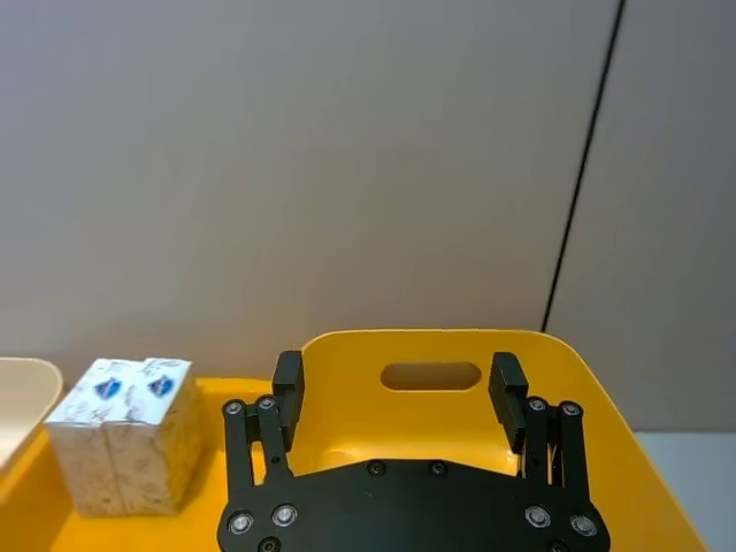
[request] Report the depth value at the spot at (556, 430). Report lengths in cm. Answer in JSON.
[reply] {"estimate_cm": 14}
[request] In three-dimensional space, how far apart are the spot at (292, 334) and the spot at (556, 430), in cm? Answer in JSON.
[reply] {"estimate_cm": 25}
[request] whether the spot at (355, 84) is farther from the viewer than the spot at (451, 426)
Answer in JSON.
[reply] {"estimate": false}
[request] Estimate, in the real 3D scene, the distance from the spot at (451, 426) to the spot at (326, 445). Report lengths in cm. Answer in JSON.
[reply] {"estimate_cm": 11}
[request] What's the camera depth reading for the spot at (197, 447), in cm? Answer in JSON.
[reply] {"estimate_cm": 36}
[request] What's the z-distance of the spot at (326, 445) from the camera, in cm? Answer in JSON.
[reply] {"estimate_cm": 38}
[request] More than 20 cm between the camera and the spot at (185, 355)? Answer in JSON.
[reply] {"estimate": true}
